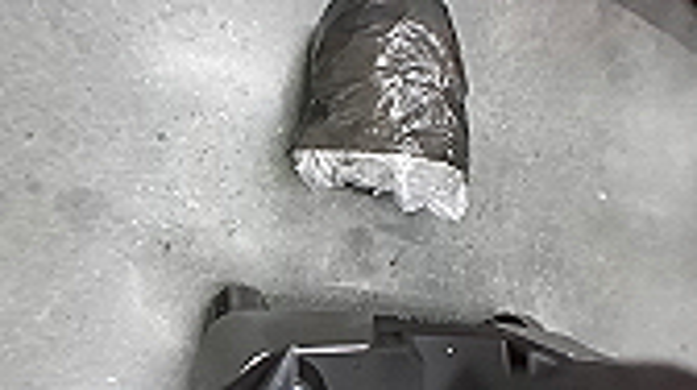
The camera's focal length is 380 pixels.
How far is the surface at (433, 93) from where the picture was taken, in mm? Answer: roughly 567 millimeters
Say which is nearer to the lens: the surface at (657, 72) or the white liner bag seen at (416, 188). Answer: the white liner bag seen at (416, 188)
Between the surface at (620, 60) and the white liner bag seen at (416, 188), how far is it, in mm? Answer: roughly 1014 millimeters
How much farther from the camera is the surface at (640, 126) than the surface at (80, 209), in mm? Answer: roughly 606 millimeters
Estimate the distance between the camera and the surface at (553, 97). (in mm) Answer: roughly 1023 millimeters
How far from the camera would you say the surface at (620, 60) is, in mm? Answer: roughly 1152 millimeters
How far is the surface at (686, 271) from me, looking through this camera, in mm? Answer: roughly 1227 millimeters
